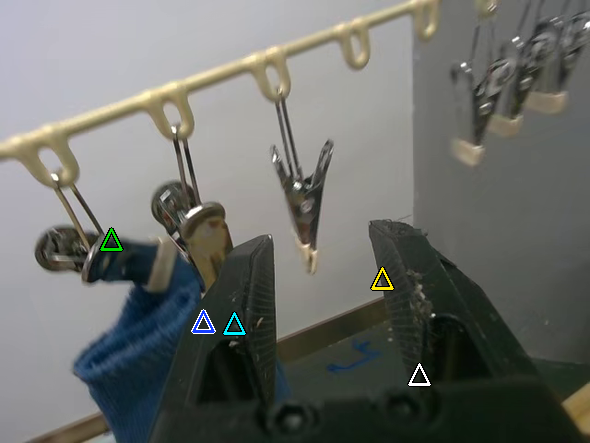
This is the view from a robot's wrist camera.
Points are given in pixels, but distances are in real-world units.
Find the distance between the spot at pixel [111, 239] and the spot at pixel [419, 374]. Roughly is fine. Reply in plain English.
The spot at pixel [111, 239] and the spot at pixel [419, 374] are 19 cm apart.
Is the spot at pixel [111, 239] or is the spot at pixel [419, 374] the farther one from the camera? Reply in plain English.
Given the spot at pixel [111, 239] and the spot at pixel [419, 374], the farther one from the lens is the spot at pixel [111, 239].
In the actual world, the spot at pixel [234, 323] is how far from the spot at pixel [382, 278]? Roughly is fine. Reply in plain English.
Going straight from the spot at pixel [234, 323] to the spot at pixel [382, 278] covers 4 cm.
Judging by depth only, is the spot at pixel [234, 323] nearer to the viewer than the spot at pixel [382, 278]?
yes
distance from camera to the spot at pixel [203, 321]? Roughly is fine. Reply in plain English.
From the lens, the spot at pixel [203, 321] is about 7 cm away.
